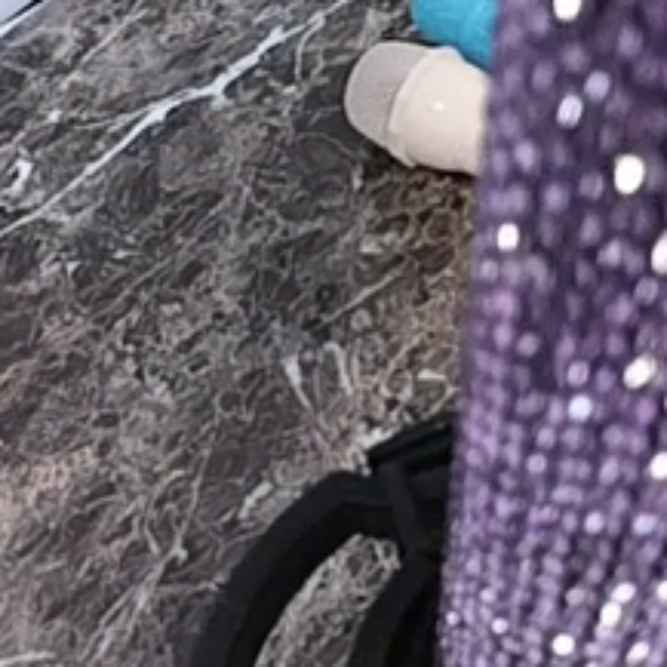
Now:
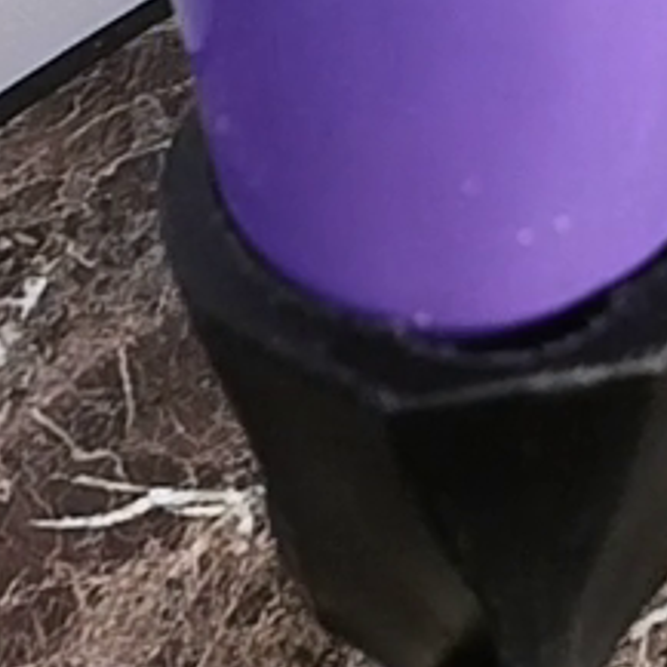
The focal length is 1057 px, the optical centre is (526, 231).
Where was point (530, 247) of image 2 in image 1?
moved
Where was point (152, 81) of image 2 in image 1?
out of view
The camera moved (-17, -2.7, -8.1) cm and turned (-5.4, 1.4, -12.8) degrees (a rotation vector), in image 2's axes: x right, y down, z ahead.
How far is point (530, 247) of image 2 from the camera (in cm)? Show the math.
Same point in image 1: it moved, so can't triangulate
Estimated depth ≈ 6.5 cm
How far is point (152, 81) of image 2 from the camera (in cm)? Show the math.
Same point in image 1: out of view, so can't triangulate
Estimated depth ≈ 47.1 cm
